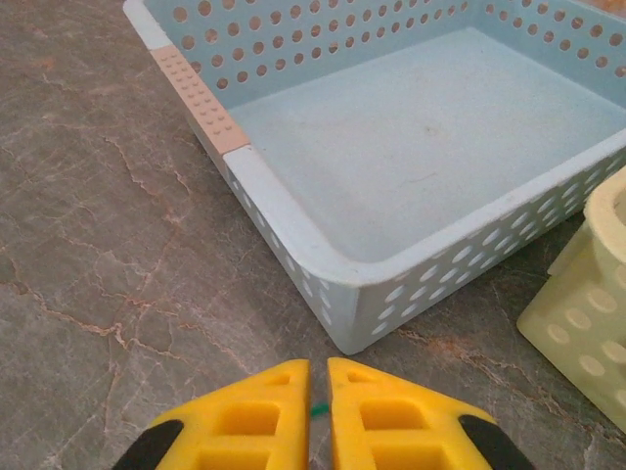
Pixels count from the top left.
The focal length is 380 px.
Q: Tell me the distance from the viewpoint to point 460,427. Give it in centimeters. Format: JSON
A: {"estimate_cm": 6}
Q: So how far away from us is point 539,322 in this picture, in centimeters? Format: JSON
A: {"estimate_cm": 16}
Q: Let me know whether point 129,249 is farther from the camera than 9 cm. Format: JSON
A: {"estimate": true}
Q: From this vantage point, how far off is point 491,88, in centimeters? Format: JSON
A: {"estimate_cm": 28}
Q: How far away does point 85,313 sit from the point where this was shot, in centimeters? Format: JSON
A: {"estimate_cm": 18}
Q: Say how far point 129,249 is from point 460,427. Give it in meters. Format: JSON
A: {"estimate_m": 0.19}
